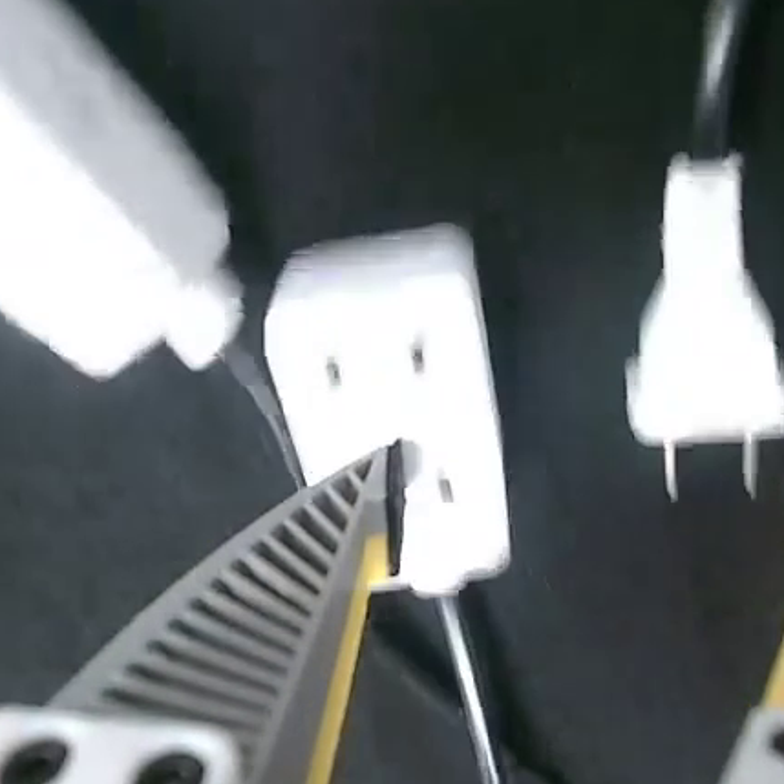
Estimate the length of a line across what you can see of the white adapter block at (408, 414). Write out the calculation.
True size ≈ 3.0 cm
Edge pixels: (290, 432), (494, 402)
Apparent size = √((494 − 290)² + (432 − 402)²) = 206 px
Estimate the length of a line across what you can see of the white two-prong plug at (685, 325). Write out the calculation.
True size ≈ 1.8 cm
Edge pixels: (640, 328), (770, 322)
Apparent size = √((770 − 640)² + (328 − 322)²) = 130 px
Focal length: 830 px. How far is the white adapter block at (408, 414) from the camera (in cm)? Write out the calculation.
Depth = focal length × true size ÷ apparent size = 830 × 3.0 ÷ 206 = 12.1 cm
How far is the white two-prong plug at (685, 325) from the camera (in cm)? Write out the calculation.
Depth = focal length × true size ÷ apparent size = 830 × 1.8 ÷ 130 = 11.5 cm
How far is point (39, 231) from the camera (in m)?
0.105
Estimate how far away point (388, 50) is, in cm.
11.6
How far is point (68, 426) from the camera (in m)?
0.142
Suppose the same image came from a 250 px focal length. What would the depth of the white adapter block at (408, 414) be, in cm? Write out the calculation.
Depth = focal length × true size ÷ apparent size = 250 × 3.0 ÷ 206 = 3.6 cm
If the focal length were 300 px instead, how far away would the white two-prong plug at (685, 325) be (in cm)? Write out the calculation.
Depth = focal length × true size ÷ apparent size = 300 × 1.8 ÷ 130 = 4.2 cm
